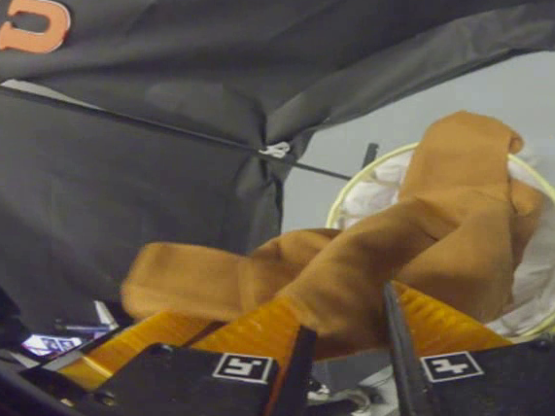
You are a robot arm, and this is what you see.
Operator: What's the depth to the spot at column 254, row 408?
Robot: 6.3 centimetres.
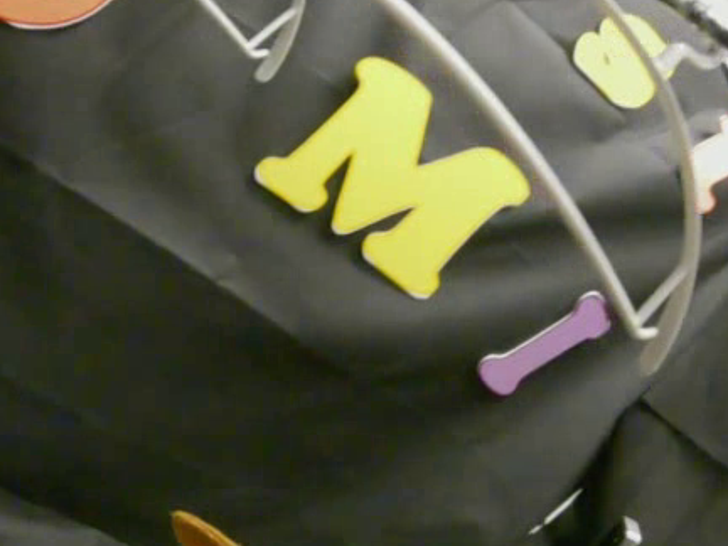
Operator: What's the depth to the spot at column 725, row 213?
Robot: 89.5 centimetres.
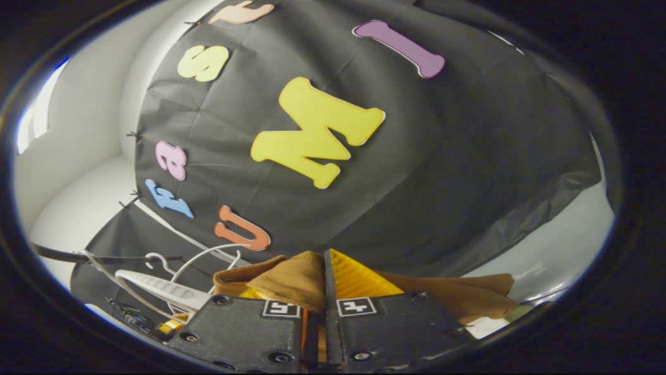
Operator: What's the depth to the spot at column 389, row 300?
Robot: 7.7 centimetres.
